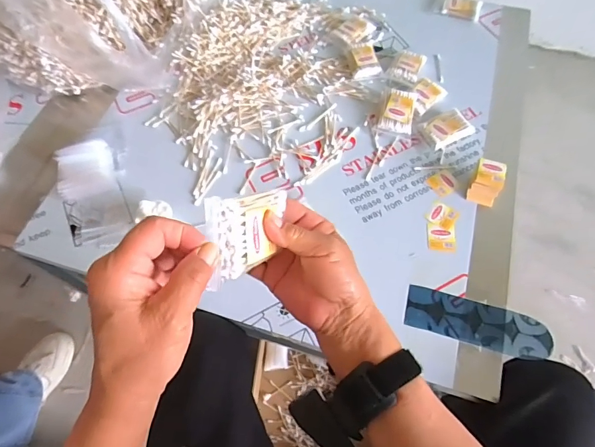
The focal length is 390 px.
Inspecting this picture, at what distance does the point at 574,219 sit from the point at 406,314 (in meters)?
0.90

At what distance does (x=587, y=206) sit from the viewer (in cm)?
112.7

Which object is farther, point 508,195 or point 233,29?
point 233,29

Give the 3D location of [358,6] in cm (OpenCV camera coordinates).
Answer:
(12.9, -45.7, 82.2)

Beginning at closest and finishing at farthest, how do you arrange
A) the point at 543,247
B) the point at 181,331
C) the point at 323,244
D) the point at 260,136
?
the point at 181,331
the point at 323,244
the point at 260,136
the point at 543,247

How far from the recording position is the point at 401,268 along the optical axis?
1.867 ft

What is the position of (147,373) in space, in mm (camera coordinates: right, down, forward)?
(-85, 85, 222)

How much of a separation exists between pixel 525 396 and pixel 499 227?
0.772 feet

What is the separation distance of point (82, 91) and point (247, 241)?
2.055 feet

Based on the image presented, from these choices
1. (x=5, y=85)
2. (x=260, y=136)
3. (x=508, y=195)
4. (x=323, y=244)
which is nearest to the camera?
(x=323, y=244)

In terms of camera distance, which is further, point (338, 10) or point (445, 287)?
point (338, 10)

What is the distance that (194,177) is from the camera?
647mm

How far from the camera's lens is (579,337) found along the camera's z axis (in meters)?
0.94

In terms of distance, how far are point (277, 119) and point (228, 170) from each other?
0.13m

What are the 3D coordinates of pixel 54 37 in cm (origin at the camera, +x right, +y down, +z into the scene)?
(-41.3, -31.6, 66.4)

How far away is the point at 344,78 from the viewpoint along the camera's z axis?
0.73 m

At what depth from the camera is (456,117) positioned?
66.7cm

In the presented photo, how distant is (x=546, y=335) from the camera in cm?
51.8

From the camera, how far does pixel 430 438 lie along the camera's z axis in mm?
265

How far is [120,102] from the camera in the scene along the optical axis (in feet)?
2.38

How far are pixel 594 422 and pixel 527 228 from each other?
760 mm

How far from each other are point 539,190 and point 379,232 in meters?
0.85

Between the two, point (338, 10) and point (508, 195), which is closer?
point (508, 195)
